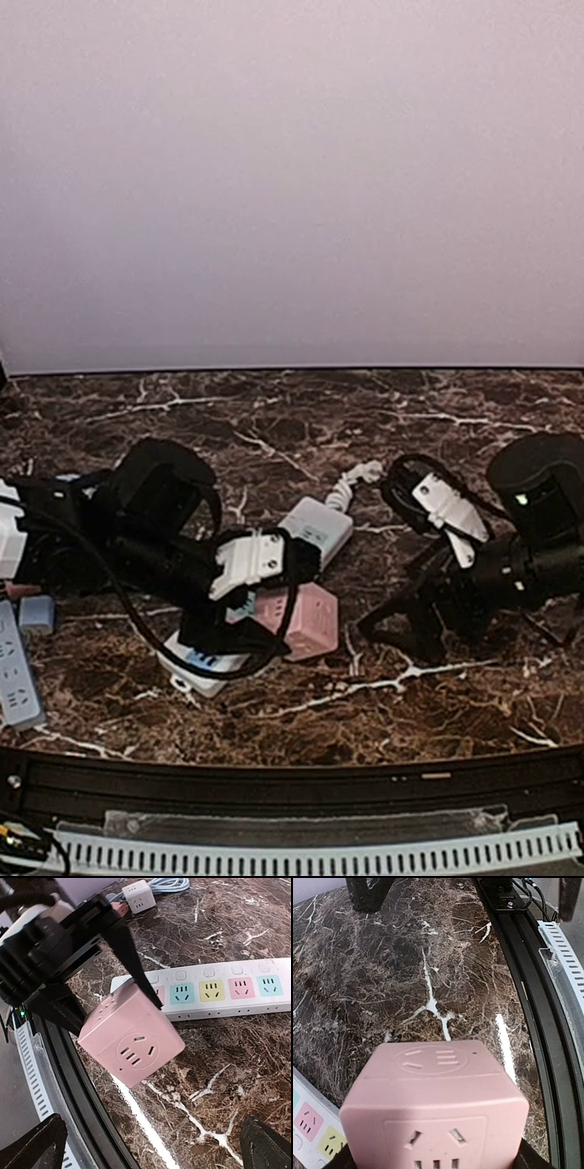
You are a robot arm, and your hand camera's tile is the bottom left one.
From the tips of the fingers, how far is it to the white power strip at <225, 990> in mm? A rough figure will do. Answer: Roughly 223 millimetres.
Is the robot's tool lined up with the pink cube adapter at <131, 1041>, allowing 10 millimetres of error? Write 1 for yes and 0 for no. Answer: 0
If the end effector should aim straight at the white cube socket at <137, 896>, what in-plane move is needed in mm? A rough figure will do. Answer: 35 millimetres to the left, then 167 millimetres up.
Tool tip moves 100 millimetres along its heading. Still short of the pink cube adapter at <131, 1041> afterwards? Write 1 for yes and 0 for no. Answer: 0
